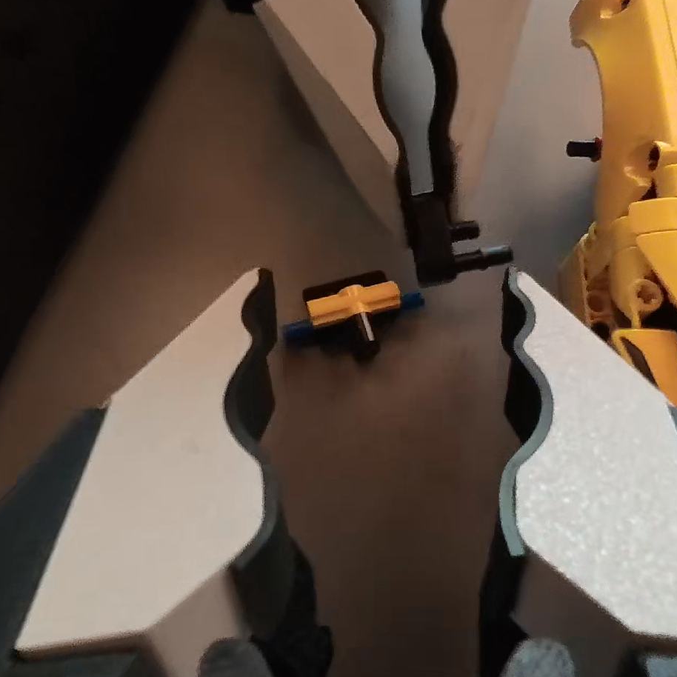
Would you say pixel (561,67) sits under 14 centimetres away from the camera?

no

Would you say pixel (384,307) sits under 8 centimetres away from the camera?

no

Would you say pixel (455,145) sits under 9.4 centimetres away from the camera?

no

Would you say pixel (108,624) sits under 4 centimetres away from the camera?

no

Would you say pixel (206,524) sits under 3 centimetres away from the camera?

no

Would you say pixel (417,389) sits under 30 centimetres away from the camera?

yes

